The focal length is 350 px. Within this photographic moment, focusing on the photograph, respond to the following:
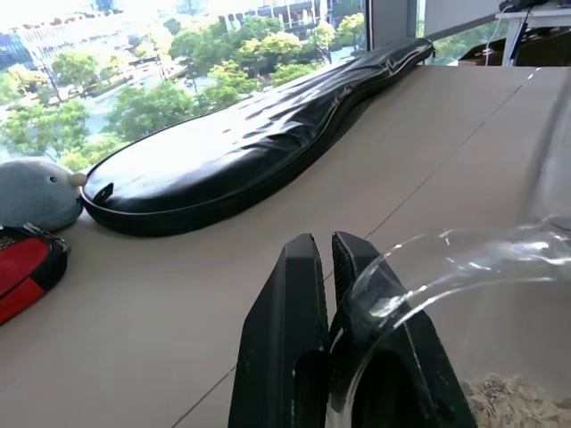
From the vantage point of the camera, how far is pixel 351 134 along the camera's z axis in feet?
1.378

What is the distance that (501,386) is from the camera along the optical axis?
15.5 centimetres

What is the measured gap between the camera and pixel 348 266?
8.0 cm

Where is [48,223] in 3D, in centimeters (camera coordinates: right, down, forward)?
(-23.1, 1.1, 32.5)

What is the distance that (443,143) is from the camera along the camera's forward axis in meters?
0.366

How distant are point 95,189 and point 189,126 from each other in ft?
0.580

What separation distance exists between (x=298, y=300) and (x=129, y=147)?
469 millimetres

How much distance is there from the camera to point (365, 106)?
495mm

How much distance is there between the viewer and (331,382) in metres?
0.067

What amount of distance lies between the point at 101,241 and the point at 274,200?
0.161 meters

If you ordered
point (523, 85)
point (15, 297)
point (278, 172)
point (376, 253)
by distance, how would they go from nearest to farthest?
point (376, 253) → point (15, 297) → point (278, 172) → point (523, 85)

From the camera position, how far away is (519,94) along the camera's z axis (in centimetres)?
44.4

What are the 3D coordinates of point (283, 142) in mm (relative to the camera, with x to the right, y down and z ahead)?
(-9, -72, 362)

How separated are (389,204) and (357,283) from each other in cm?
22.8

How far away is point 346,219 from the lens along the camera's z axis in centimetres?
28.1

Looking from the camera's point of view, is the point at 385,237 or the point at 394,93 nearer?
the point at 385,237

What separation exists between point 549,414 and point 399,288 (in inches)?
5.10

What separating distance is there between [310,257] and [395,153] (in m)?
0.310

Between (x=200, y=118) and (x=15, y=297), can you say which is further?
(x=200, y=118)

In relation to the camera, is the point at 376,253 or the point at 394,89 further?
the point at 394,89

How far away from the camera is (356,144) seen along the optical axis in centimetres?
39.4

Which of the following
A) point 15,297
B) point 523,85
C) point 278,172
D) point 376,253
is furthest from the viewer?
point 523,85

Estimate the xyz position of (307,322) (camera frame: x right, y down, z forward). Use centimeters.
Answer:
(0.3, 2.0, 6.2)
